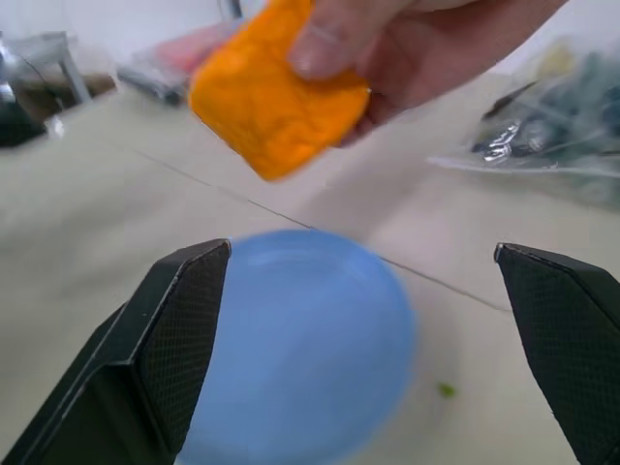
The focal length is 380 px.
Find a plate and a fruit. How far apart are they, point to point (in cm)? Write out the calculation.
Plate: at (299, 348), depth ≈ 29.2 cm
Fruit: at (277, 96), depth ≈ 14.9 cm
Difference in the image plane ≈ 14.2 cm
Depth difference = 29.2 − 14.9 = 14.3 cm
Total distance = √(difference in the image plane² + depth difference²) = √(14.2² + 14.3²) = 20.2 cm
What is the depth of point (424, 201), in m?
0.400
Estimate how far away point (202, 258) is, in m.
0.082
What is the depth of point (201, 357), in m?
0.080
